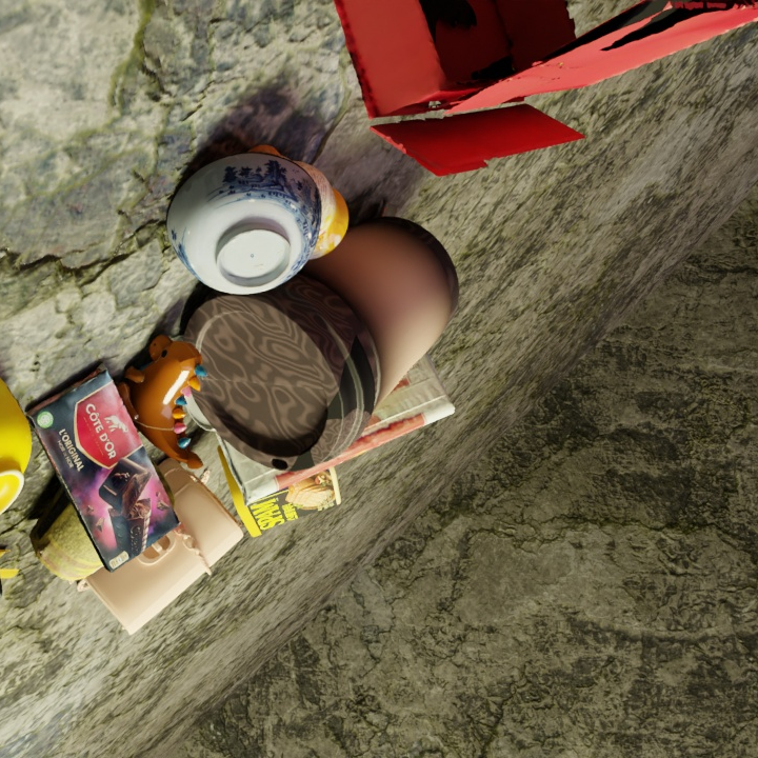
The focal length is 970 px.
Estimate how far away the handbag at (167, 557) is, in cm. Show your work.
Edge pixels: (211, 491), (107, 607)
Real size ≈ 16.9 cm
Size in the image = √((211 - 107)² + (607 - 491)²) = 156 px
Distance = focal length · real size / size in the image = 970 · 16.9 / 156 = 105.1 cm
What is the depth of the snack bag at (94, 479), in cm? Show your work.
Edge pixels: (66, 388), (144, 549)
Real size ≈ 14.3 cm
Size in the image = √((144 - 66)² + (549 - 388)²) = 179 px
Distance = focal length · real size / size in the image = 970 · 14.3 / 179 = 77.5 cm
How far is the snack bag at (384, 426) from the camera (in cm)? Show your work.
Edge pixels: (235, 471), (443, 386)
Real size ≈ 21.8 cm
Size in the image = √((443 - 235)² + (471 - 386)²) = 225 px
Distance = focal length · real size / size in the image = 970 · 21.8 / 225 = 94.0 cm
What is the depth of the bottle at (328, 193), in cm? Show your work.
Edge pixels: (265, 144), (329, 253)
Real size ≈ 9.4 cm
Size in the image = √((329 - 265)² + (253 - 144)²) = 126 px
Distance = focal length · real size / size in the image = 970 · 9.4 / 126 = 72.4 cm
